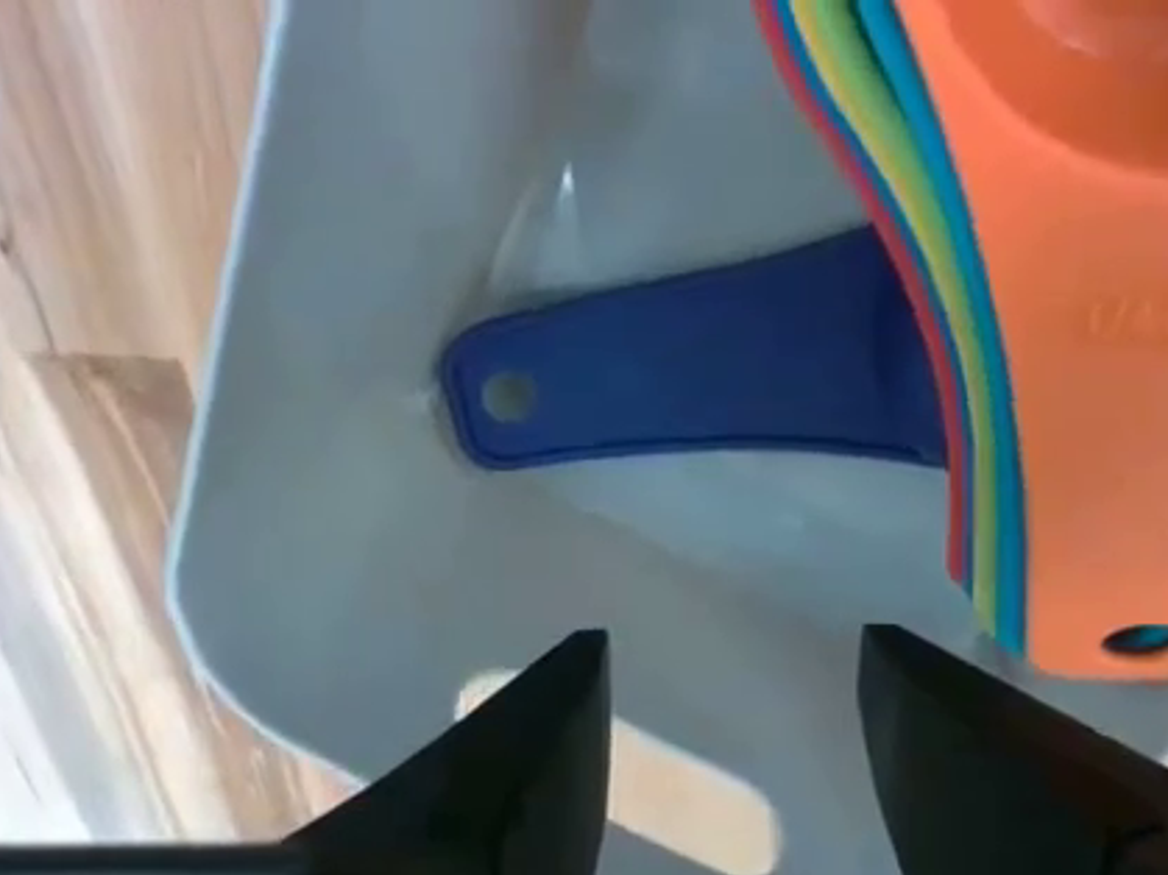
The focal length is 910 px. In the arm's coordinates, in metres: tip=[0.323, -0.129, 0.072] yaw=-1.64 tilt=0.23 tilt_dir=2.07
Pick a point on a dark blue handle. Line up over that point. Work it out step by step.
Dark blue handle: at (759, 352)
Going straight down, the gripper lands at: (772, 444)
Gap right in the image ≈ -0.003 m
Gap up in the image ≈ 0.018 m
Image right, in the arm's axes = (cos(yaw), sin(yaw)) = (cos(-1.64), sin(-1.64)) = (-0.069, -0.998)
Image up, in the arm's axes = (-sin(yaw), cos(yaw)) = (0.998, -0.069)
Move = gap right * image right + gap up * image up = -0.003 * (-0.069, -0.998) + 0.018 * (0.998, -0.069) = (0.018, 0.002) m
Goal = tip + move = (0.323, -0.129) + (0.018, 0.002) = (0.341, -0.127) m
Length of the move = sqrt(0.018^2 + 0.002^2) = 0.018 m
Lined up already (within 0.02 m)? 0.018 < 0.02, so yes
